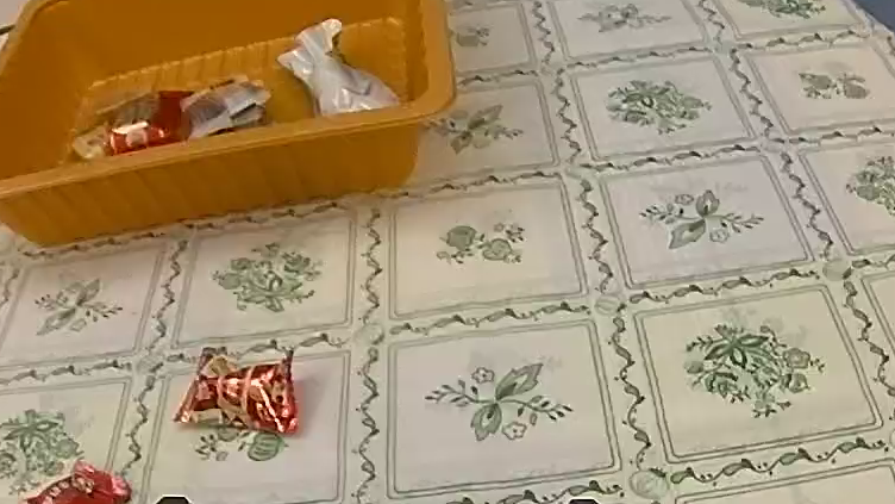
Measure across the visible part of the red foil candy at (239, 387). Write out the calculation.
True size: about 4.3 cm
Endpoints: (192, 382), (296, 394)
Size in the image = sqrt((296 - 192)^2 + (394 - 382)^2) = 105 px
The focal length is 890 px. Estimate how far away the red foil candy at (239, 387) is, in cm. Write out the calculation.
Depth = focal length * true size / size in the image = 890 * 4.3 / 105 = 36.4 cm
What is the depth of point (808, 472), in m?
0.284
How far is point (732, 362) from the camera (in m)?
0.323
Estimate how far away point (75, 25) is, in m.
0.545
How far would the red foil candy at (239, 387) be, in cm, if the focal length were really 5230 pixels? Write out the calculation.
Depth = focal length * true size / size in the image = 5230 * 4.3 / 105 = 214.2 cm
